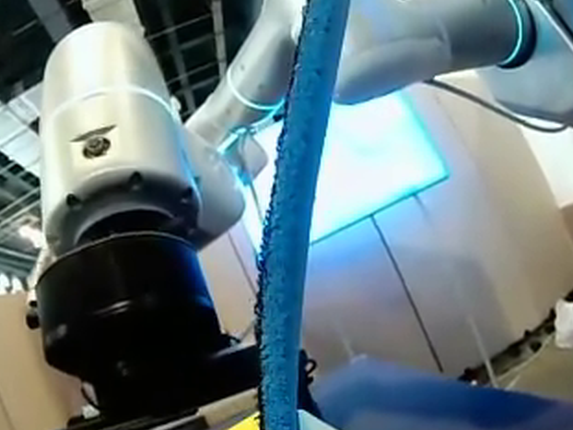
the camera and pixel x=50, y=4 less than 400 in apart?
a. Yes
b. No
a
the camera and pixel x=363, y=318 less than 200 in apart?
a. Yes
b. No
a
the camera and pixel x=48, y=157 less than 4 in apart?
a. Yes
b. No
b
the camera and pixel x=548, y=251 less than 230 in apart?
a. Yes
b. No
a
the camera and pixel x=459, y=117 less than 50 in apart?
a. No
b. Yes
a
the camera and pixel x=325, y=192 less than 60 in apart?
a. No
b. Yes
a
